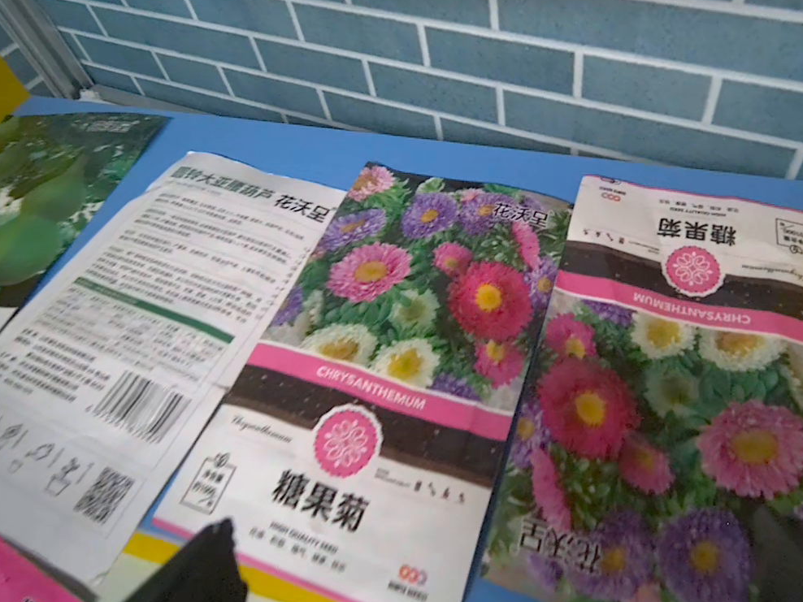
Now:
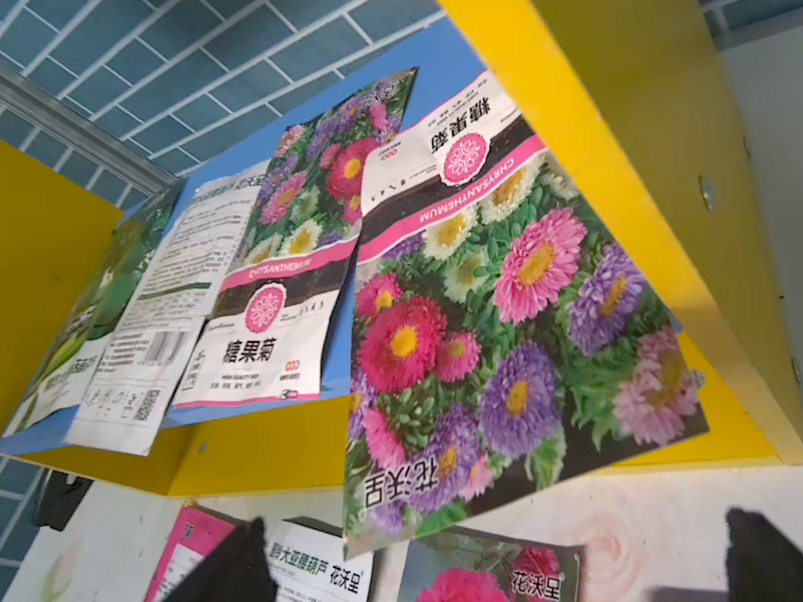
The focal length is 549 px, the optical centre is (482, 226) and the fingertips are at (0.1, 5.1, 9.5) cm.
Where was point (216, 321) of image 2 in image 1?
[255, 416]
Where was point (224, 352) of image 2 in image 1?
[275, 483]
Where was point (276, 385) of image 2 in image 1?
[381, 593]
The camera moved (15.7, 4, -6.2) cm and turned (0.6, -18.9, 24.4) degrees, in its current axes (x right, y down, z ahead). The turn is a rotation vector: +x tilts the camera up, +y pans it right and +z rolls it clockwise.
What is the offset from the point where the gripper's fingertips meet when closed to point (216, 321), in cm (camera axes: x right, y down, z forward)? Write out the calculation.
In image 1: (255, 416)
Lens distortion: small
Corrected for the turn = (255, 416) rotated by (-0.6, 18.9, -24.4) degrees = (535, 449)
Disparity in x = 535 - 216 = 319 px
Pixels from centre = 535 - 482 = 53 px
Depth = (focal length * move right - pixels from centre * move ahead) / disparity = (549 * 15.7 - 53 * (-6.2)) / 319 = (8619.3 - (-328.6)) / 319 = 8947.9 / 319 = 28.0 cm
Right of the camera ≈ -13.7 cm
Down from the camera ≈ 4.5 cm
From the fingertips = (right, down, depth) - fingertips = (-13.7, 4.5, 28.0) - (0.1, 5.1, 9.5) = (-13.8, -0.6, 18.5) cm
Between the fingers? no
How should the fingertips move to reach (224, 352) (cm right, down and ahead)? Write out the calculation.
In image 1: (275, 483)
Lens distortion: small
Corrected for the turn = (275, 483) rotated by (-0.6, 18.9, -24.4) degrees = (579, 505)
Disparity in x = 579 - 224 = 355 px
Pixels from centre = 579 - 482 = 97 px
Depth = (focal length * move right - pixels from centre * move ahead) / disparity = (549 * 15.7 - 97 * (-6.2)) / 355 = (8619.3 - (-601.4)) / 355 = 9220.7 / 355 = 26.0 cm
Right of the camera ≈ -12.2 cm
Down from the camera ≈ 5.6 cm
From the fingertips = (right, down, depth) - fingertips = (-12.2, 5.6, 26.0) - (0.1, 5.1, 9.5) = (-12.3, 0.5, 16.5) cm
Between the fingers? no
